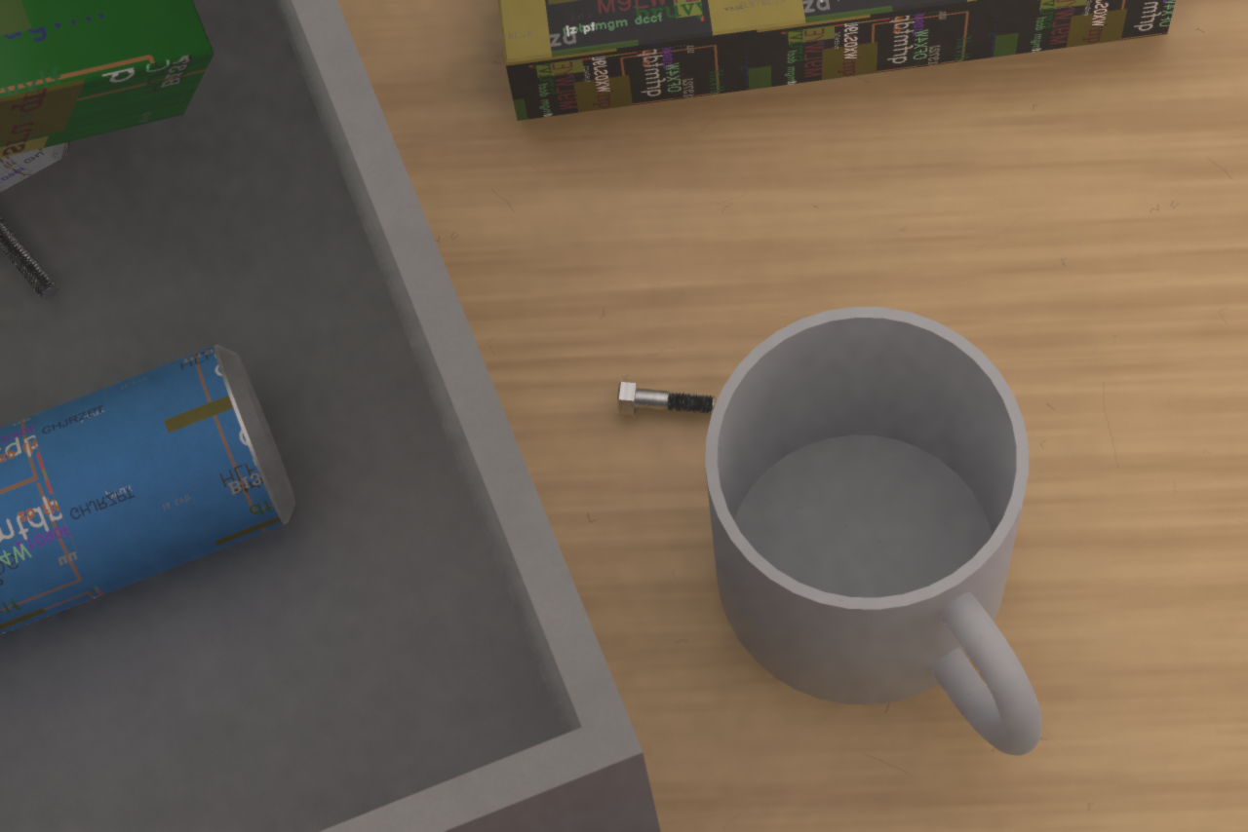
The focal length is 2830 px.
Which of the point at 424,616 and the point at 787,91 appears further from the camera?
the point at 787,91

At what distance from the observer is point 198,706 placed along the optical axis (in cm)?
78.5

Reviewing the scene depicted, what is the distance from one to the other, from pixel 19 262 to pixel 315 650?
14.9 cm

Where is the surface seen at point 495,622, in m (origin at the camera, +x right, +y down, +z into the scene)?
(-0.036, 0.057, 0.788)

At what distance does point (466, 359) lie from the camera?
582 mm

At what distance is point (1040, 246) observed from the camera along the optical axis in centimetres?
82.2

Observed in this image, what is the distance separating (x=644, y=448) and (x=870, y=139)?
4.60 inches

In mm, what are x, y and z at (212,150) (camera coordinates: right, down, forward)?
(-123, -79, 846)

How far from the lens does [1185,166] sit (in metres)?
0.83

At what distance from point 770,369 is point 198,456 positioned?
15.5cm

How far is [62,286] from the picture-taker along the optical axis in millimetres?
833

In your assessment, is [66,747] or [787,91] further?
[787,91]

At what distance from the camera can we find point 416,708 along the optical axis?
781mm

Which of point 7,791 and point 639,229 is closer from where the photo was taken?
point 7,791

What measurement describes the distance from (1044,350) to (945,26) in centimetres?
9.9

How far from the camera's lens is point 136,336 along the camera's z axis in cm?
82.6

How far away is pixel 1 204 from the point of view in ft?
2.77
